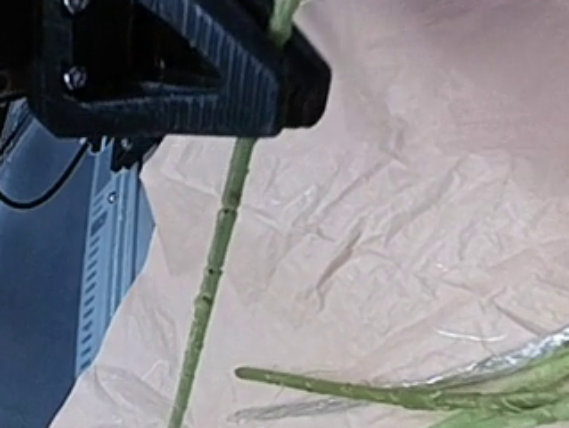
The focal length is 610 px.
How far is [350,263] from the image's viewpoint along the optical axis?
0.260 metres

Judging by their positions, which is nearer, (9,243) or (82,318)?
(82,318)

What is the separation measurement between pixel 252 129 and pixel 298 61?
0.056 ft

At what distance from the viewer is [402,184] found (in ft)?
0.818

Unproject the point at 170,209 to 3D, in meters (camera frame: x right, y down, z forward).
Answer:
(-0.065, -0.002, 0.342)

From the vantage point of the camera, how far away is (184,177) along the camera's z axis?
12.79 inches

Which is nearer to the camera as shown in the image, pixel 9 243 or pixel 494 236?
pixel 494 236

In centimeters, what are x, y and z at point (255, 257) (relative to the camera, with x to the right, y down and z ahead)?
(-1.4, 2.2, 30.0)

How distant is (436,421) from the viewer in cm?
21.0

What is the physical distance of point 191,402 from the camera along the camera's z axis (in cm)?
32.4

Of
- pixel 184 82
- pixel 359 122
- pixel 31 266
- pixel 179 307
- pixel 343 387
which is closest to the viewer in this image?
pixel 184 82

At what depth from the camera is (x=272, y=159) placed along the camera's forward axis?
297 mm

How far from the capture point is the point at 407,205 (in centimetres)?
24.5

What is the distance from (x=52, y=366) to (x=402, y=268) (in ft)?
1.215

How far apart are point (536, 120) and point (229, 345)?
0.623ft

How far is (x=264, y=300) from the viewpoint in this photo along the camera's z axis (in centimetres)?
30.0

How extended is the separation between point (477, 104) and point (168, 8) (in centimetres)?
15.2

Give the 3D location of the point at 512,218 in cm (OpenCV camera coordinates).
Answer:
(8.3, 0.2, 21.2)

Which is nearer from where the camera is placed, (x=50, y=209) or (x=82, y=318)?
(x=82, y=318)

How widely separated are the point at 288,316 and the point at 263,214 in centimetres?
5.0

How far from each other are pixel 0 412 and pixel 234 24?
575 mm

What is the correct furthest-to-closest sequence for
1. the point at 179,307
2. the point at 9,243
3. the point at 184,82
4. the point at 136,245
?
the point at 9,243 → the point at 136,245 → the point at 179,307 → the point at 184,82

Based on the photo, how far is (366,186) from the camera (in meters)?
0.260
